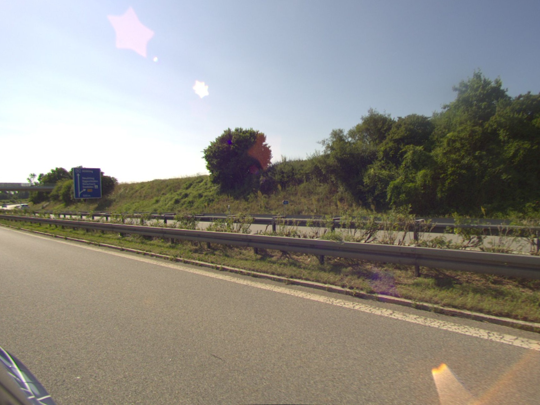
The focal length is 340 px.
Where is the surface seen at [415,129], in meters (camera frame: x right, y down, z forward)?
(10.59, -5.14, 24.00)

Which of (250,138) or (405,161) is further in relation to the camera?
(250,138)

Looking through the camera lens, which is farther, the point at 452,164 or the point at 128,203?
the point at 128,203

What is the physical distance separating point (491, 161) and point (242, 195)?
77.8 feet

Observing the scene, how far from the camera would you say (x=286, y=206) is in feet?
100

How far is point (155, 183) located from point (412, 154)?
4741cm

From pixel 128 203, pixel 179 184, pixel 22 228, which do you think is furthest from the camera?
pixel 128 203

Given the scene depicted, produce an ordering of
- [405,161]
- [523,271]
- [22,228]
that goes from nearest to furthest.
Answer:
[523,271]
[405,161]
[22,228]

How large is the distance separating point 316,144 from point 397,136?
7.12 meters

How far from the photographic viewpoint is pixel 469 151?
20556 millimetres

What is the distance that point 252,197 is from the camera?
1375 inches

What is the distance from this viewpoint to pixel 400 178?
22496 mm

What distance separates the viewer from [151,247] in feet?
36.9

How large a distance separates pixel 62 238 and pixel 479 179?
2292 cm

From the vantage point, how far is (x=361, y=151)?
26.2m

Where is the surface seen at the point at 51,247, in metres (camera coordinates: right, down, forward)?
(-8.59, 1.71, 13.61)

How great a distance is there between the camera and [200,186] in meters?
46.3

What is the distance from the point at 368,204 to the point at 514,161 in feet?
30.6

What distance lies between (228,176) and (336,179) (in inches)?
616

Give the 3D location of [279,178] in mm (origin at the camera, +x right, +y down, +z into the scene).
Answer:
(992, -2375, 34002)

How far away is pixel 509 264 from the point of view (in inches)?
178

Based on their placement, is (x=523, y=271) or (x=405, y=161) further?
(x=405, y=161)

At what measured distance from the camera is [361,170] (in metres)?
25.7
